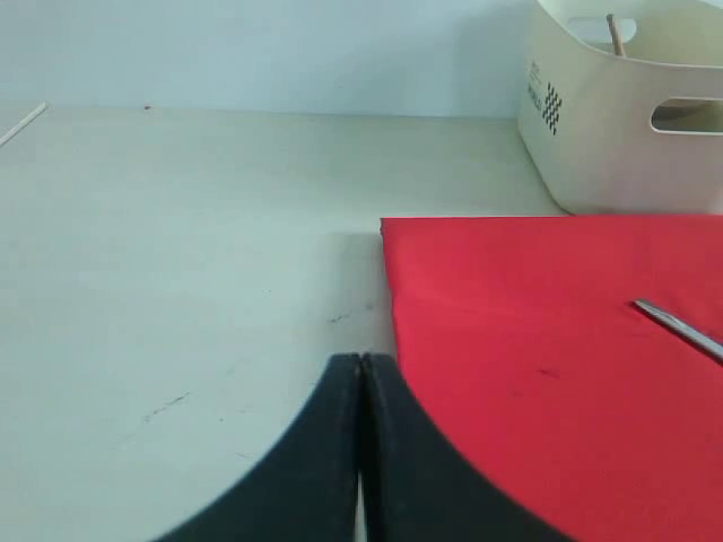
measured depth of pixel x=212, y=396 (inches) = 13
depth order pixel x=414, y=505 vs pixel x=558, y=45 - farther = pixel x=558, y=45
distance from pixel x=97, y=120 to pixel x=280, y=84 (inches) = 8
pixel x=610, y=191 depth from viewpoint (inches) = 18
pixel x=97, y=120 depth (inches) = 25
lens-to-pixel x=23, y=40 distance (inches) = 24
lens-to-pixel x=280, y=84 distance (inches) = 25
